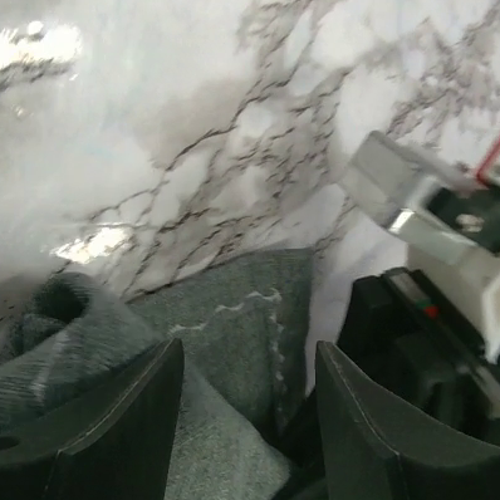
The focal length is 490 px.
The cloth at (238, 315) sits 6.1 cm from the gripper's fingertips.
